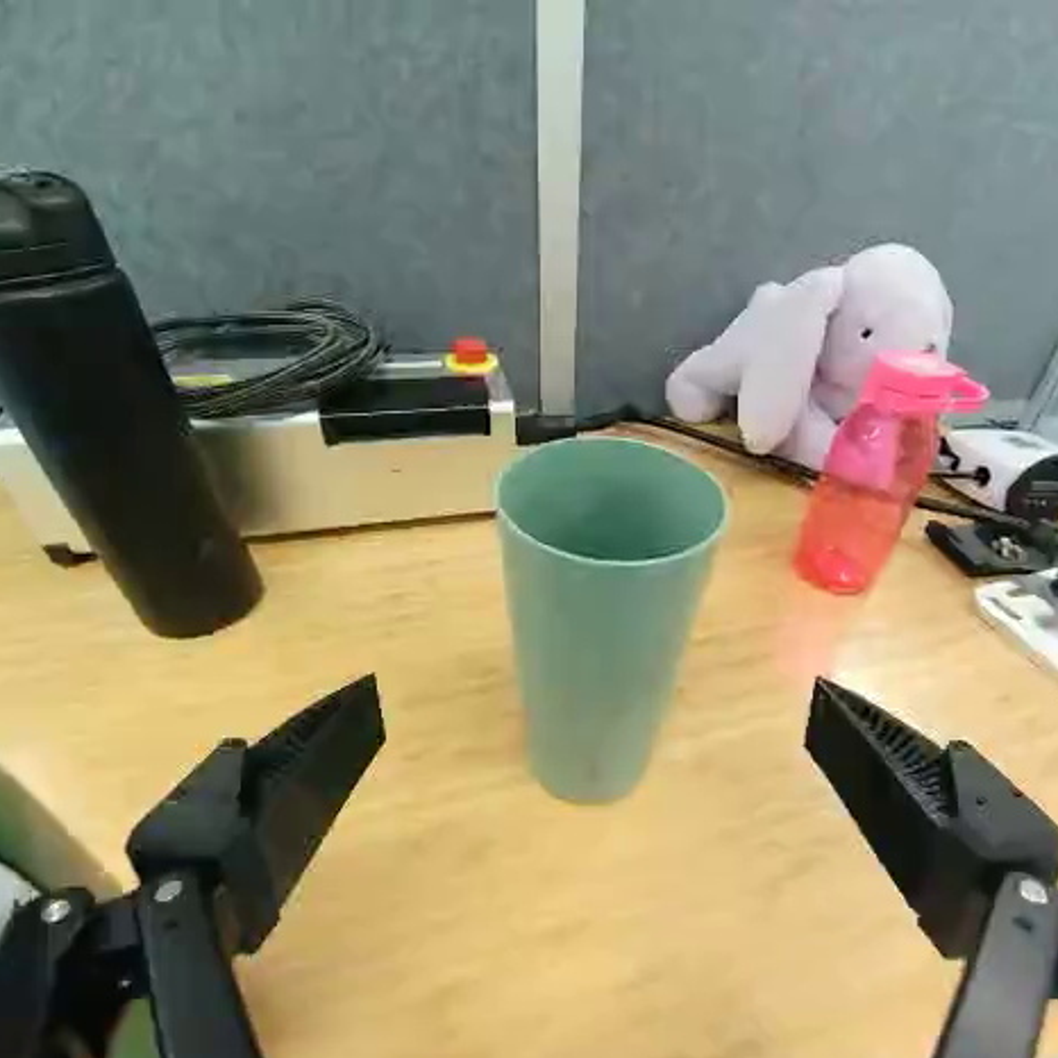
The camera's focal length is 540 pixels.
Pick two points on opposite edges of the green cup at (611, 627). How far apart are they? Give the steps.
Actual size ~ 17.7 cm
Endpoints: (611, 437), (611, 800)
Size in the image = 800 - 437 = 363 px
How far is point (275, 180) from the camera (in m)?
0.455
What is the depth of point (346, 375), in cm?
39.8
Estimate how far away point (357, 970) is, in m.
0.218
